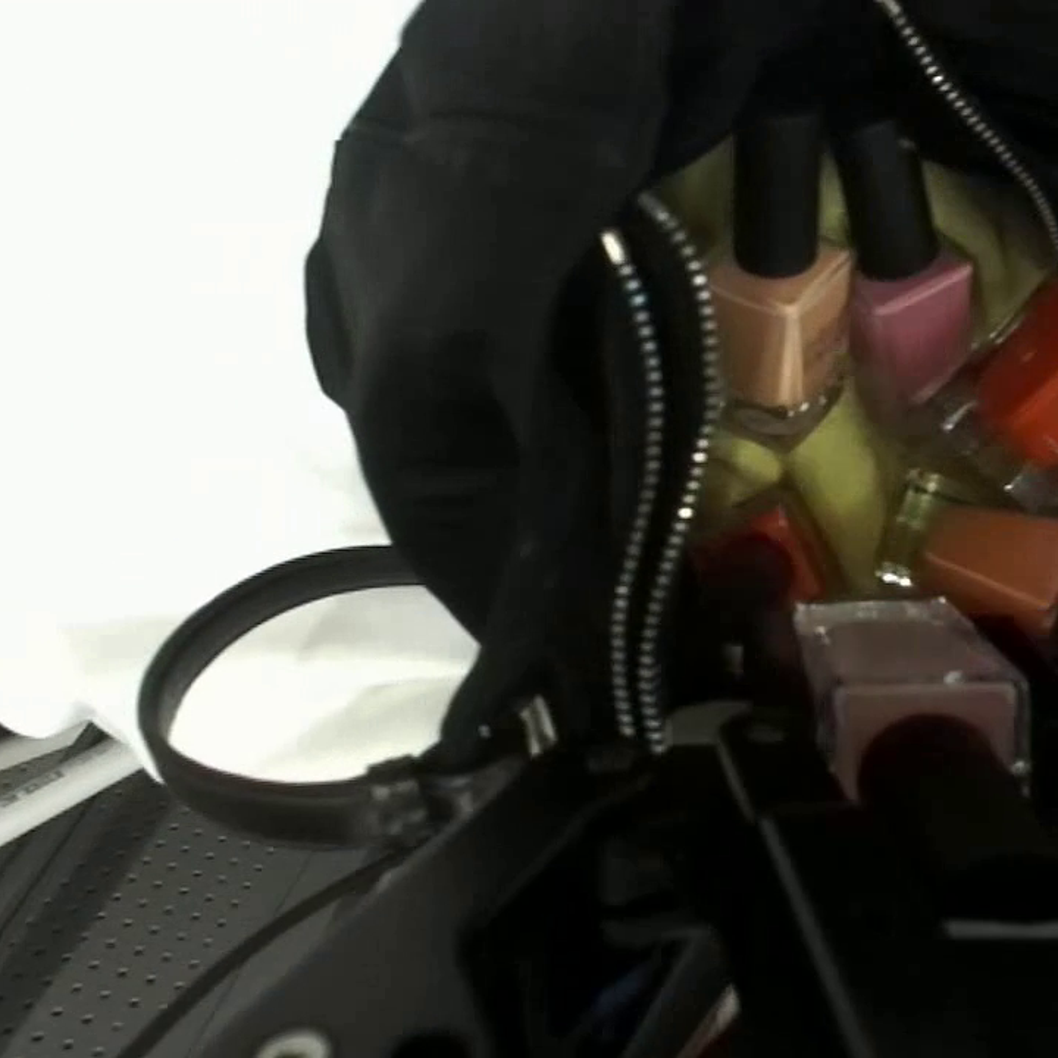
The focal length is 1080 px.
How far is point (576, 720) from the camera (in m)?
0.186
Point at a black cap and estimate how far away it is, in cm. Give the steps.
Location: (883, 185)
Edges: (846, 209), (925, 191)
Size in pixels = √((925 − 846)² + (209 − 191)²) = 81 px
Real size ≈ 1.6 cm
Distance = focal length × real size ÷ size in pixels = 1080 × 1.6 ÷ 81 = 21.3 cm
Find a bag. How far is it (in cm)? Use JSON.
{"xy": [512, 335], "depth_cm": 14.2}
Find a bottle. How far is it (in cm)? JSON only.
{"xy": [779, 274], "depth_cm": 21.9}
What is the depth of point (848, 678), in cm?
13.5
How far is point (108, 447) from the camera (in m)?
0.326
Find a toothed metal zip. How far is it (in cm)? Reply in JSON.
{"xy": [609, 237], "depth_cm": 13.7}
